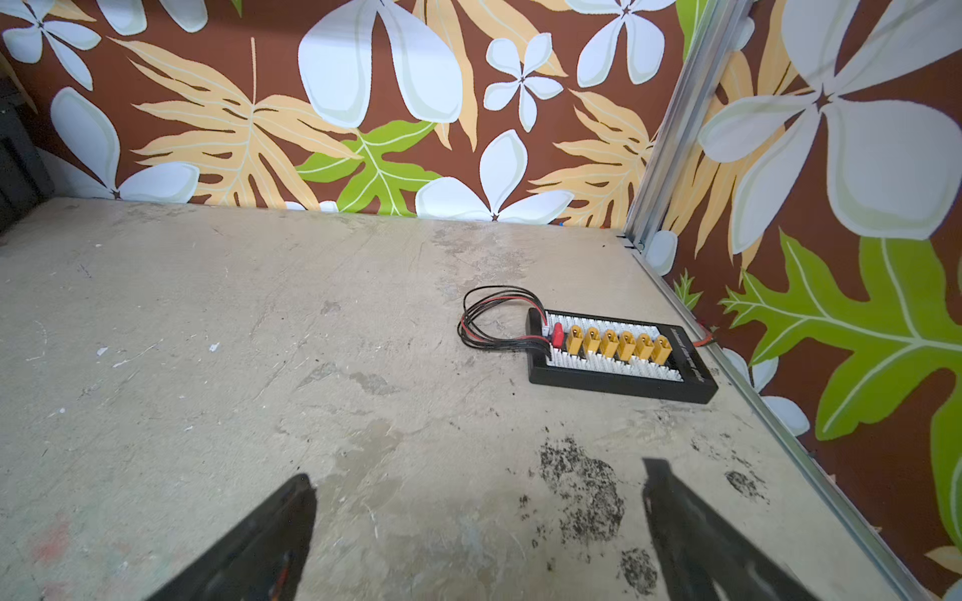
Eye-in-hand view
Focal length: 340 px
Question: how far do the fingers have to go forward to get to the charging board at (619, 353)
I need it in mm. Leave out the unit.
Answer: 164

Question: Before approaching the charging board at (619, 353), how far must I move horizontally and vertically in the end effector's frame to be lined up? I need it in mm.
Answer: 112 to the right; 70 down

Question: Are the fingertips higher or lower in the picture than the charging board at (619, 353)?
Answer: lower

